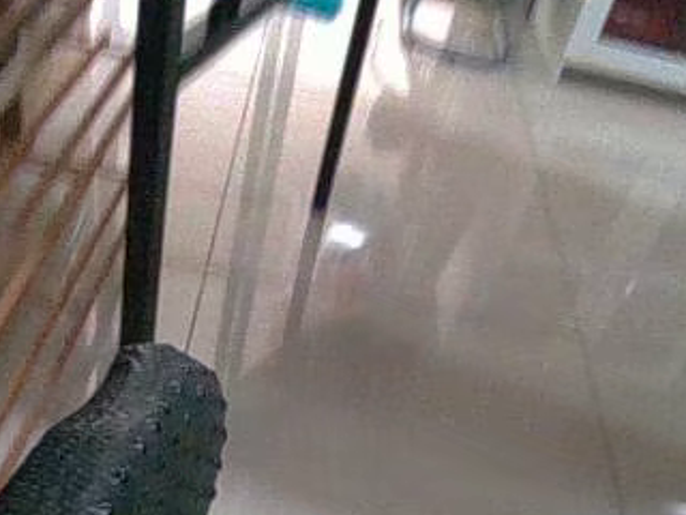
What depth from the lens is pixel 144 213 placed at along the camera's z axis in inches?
27.66

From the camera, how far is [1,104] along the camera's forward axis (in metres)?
0.578

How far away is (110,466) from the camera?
0.069 m

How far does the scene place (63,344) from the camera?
100.1 cm

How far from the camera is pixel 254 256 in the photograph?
1215mm

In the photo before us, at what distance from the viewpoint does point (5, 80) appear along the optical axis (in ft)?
1.925

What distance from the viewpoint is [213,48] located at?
2.250 feet
